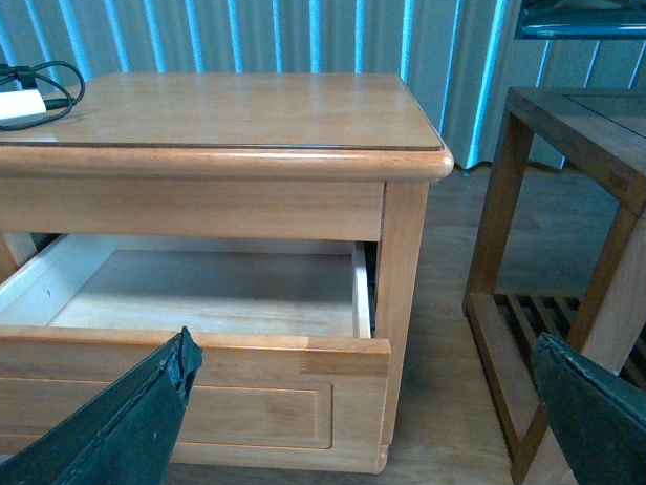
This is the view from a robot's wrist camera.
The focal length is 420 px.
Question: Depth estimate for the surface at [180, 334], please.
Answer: Approx. 3.7 inches.

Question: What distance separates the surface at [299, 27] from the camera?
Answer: Approx. 58.6 inches.

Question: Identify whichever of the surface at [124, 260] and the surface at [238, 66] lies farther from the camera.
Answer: The surface at [238, 66].

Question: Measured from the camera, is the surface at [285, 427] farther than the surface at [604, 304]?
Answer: No.

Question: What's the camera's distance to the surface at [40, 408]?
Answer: Approx. 12.6 inches.

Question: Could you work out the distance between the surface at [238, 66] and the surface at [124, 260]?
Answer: Approx. 48.2 inches.

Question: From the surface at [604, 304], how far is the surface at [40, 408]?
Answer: Approx. 20.0 inches.

